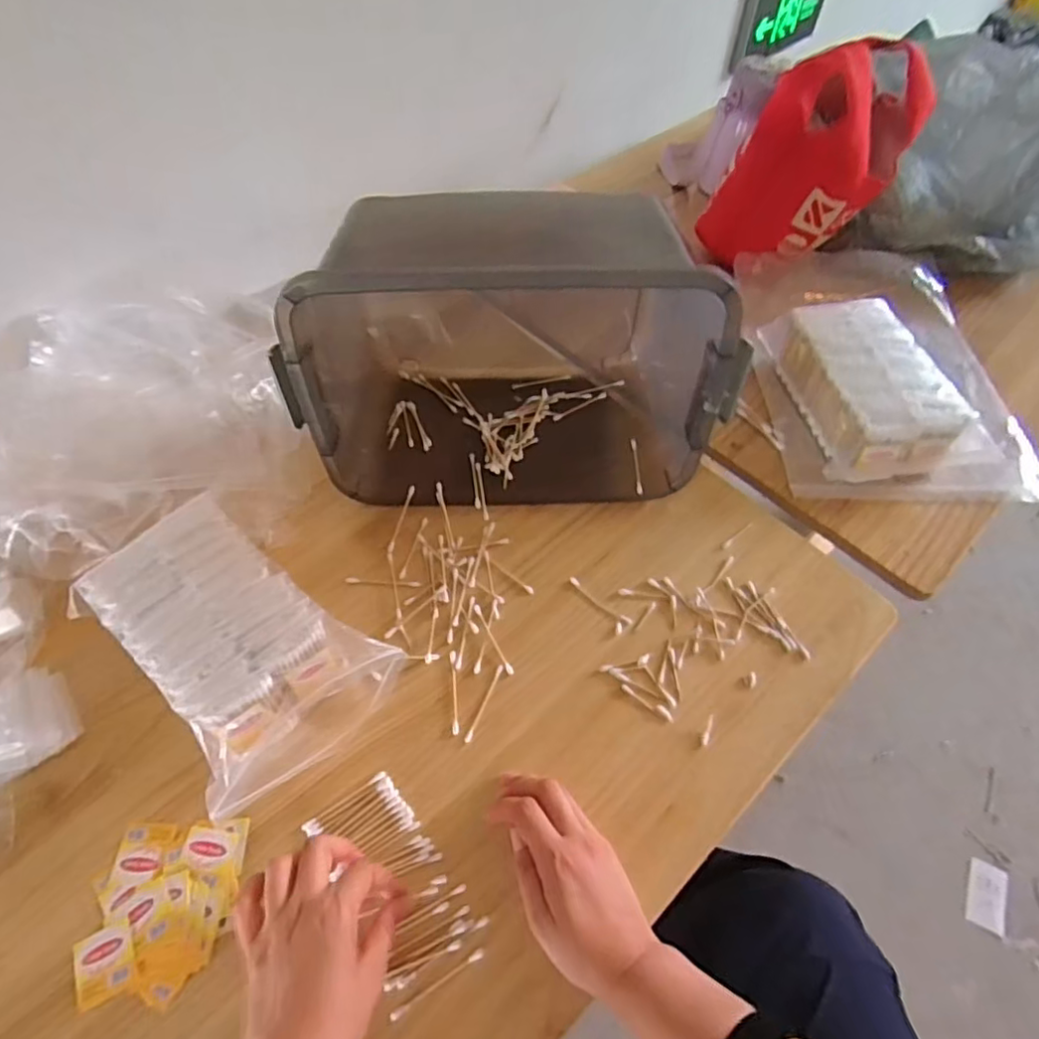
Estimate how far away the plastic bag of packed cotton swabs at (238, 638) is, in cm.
52.3
